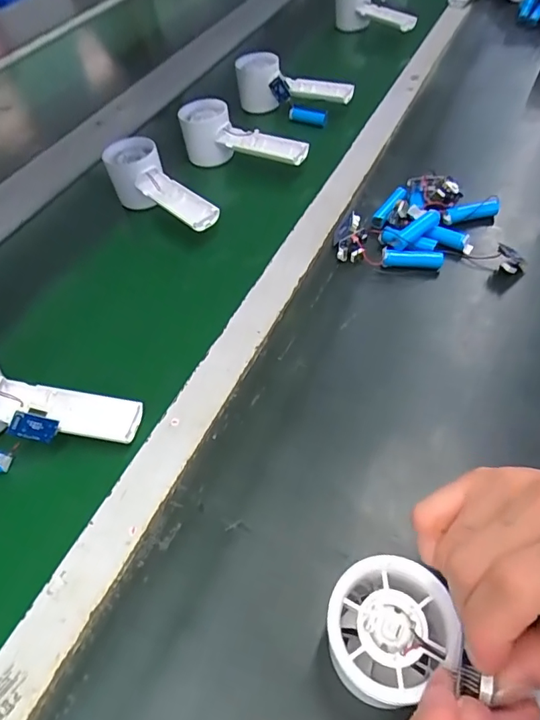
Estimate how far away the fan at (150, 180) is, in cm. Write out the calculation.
Endpoints: (114, 143), (200, 232)
Physical span ~ 12.8 cm
Span in the image = sqrt((200 - 114)**2 + (232 - 143)**2) = 124 px
Focal length ~ 480 px
Depth = focal length * physical span / span in the image = 480 * 12.8 / 124 = 49.5 cm
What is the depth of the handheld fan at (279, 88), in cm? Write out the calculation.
Endpoints: (239, 97), (354, 85)
Physical span ~ 14.8 cm
Span in the image = sqrt((354 - 239)**2 + (97 - 85)**2) = 116 px
Depth = focal length * physical span / span in the image = 480 * 14.8 / 116 = 61.2 cm
